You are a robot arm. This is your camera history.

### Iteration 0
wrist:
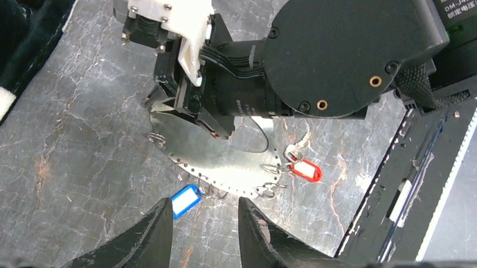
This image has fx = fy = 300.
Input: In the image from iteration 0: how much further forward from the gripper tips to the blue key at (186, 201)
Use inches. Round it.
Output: 4 inches
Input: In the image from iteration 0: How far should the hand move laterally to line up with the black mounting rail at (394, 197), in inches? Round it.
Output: 11 inches to the right

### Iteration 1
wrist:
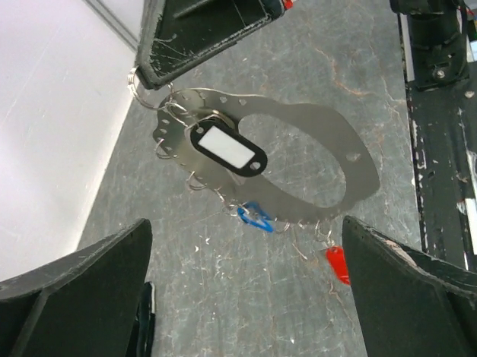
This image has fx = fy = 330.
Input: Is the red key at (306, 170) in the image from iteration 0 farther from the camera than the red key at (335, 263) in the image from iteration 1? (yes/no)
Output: No
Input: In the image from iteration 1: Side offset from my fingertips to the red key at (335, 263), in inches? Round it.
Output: 5 inches to the right
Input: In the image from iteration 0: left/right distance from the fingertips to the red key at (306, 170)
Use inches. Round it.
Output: 5 inches to the right
